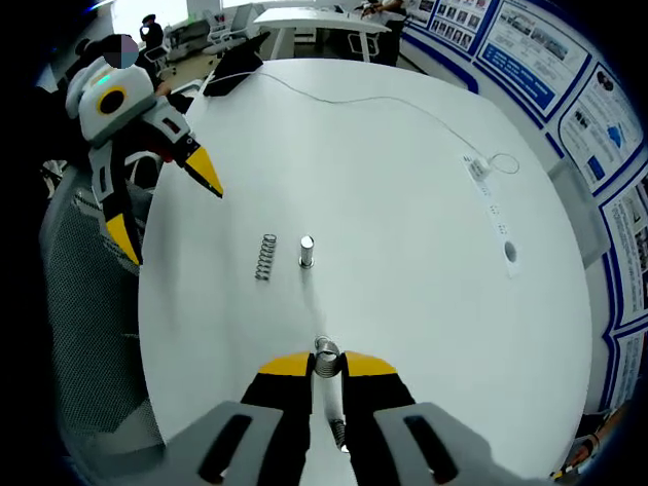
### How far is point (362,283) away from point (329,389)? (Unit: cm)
12.6cm

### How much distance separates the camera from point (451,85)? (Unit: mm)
567mm

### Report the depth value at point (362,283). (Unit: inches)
9.5in

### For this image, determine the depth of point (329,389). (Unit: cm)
19.1cm

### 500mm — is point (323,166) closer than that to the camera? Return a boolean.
true

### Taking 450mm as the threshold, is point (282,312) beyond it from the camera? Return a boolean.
false

